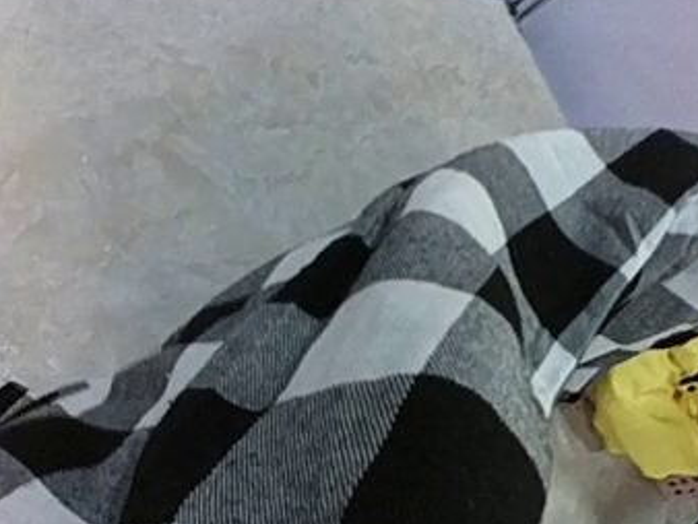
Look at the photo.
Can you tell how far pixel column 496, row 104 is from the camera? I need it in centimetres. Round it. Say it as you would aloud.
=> seventy-seven centimetres
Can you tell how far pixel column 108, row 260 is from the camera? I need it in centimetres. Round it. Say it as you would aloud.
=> forty-four centimetres
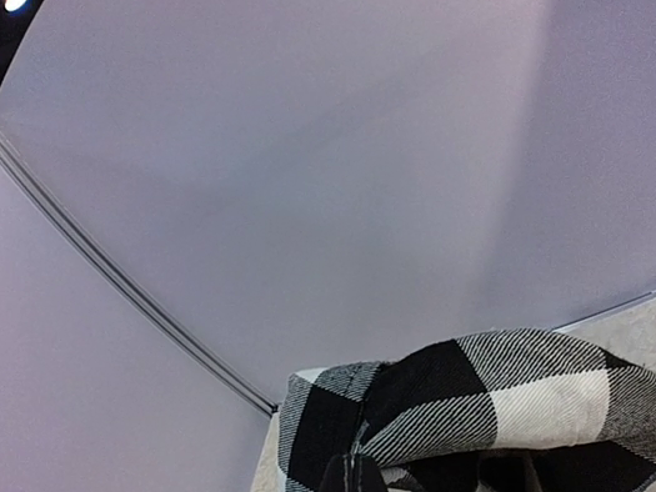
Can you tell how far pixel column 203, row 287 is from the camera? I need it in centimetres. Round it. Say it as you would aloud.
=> eighty centimetres
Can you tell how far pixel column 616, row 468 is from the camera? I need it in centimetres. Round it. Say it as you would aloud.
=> ten centimetres
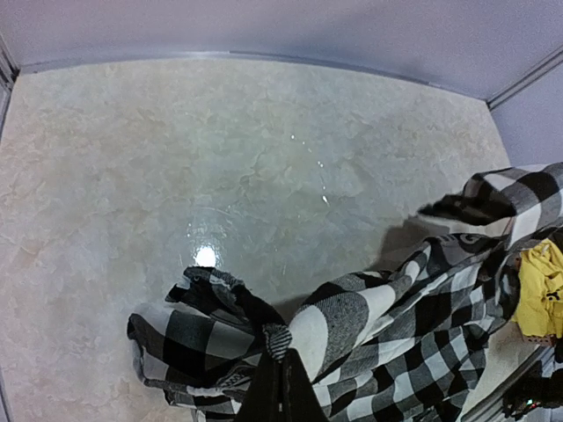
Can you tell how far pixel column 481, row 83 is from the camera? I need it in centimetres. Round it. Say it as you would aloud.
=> sixty-four centimetres
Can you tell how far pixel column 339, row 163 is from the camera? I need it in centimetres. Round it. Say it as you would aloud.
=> forty-six centimetres
